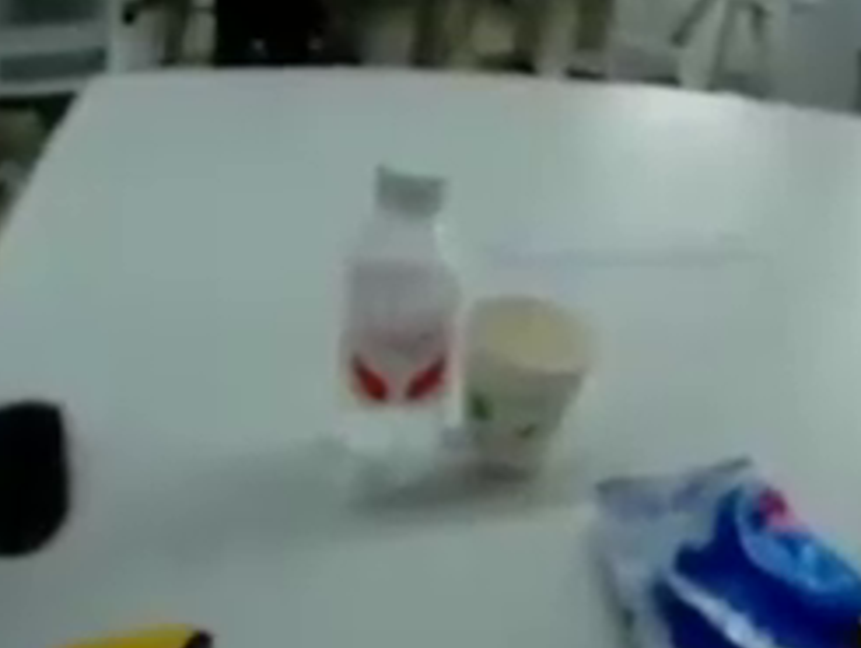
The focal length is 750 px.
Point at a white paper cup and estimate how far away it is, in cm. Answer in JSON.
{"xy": [526, 352], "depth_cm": 38.4}
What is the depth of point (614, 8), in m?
3.461
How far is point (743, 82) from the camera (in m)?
3.249
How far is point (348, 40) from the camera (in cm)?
292.9
